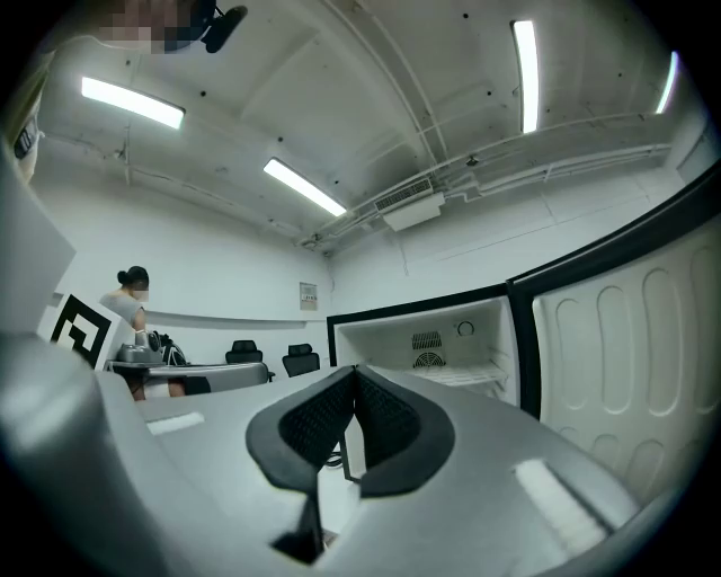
Operator: What's the depth to the shelf @ [472, 375] (metres)?
Robot: 0.31 m
Operator: From the camera, how far is the spot at [288, 338] (metres)?
Robot: 2.76 m
Operator: How far is the spot at [350, 282] from me, looking through this camera (metres)?
Robot: 3.55 m
Operator: Is the spot at [259, 266] at a shallower depth than the spot at [463, 352]?
Robot: No
